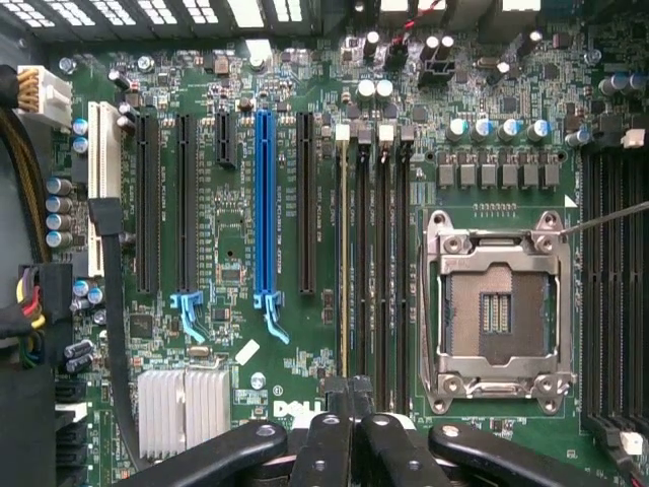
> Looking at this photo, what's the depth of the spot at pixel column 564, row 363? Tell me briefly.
About 19.9 centimetres.
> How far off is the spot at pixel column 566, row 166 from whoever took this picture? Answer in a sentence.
I'd estimate 20.2 centimetres.
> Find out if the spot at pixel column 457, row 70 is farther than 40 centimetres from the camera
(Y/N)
N.
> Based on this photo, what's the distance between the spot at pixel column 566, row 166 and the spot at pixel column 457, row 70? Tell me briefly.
Around 7.4 centimetres, point to point.
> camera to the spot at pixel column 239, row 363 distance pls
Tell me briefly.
20.6 centimetres or so.
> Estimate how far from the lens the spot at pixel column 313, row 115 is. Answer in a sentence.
It's about 19.6 centimetres away.
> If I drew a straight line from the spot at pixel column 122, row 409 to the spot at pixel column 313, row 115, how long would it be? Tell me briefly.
Around 17.8 centimetres, point to point.
